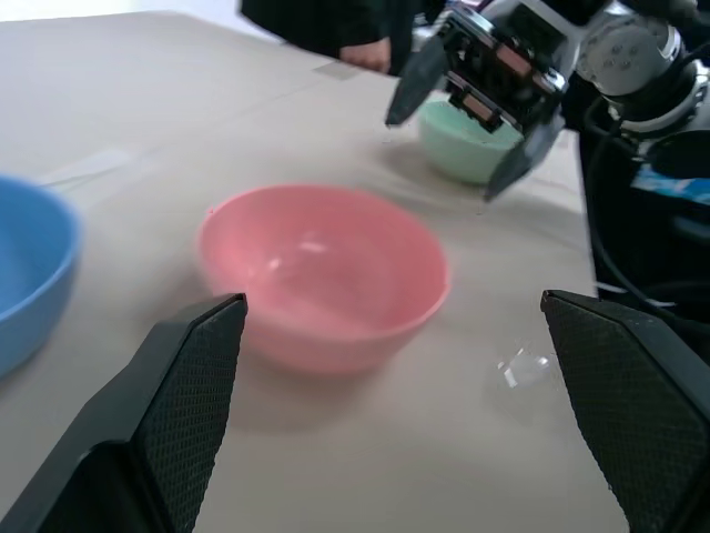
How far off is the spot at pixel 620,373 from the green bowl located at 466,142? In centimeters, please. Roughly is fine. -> Roughly 37 centimeters
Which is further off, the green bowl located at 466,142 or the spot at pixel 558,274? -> The green bowl located at 466,142
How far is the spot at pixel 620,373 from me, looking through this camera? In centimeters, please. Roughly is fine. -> Roughly 7 centimeters
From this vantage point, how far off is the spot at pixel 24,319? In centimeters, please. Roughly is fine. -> Roughly 17 centimeters
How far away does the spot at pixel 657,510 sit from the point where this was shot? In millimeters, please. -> Roughly 64 millimeters
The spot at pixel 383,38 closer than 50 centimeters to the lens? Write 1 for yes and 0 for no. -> 0
